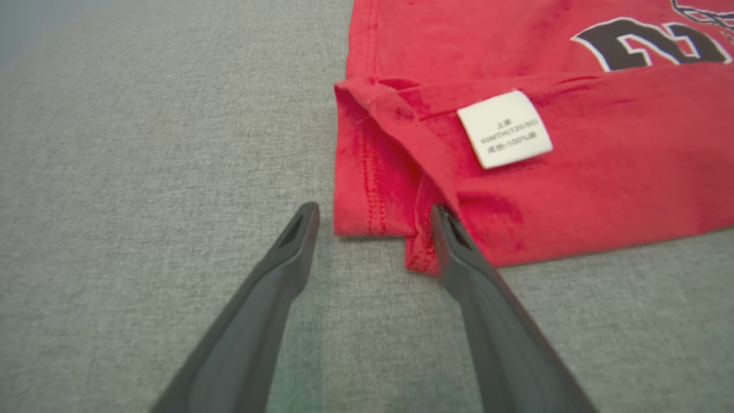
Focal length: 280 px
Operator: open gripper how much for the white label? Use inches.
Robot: 1.0
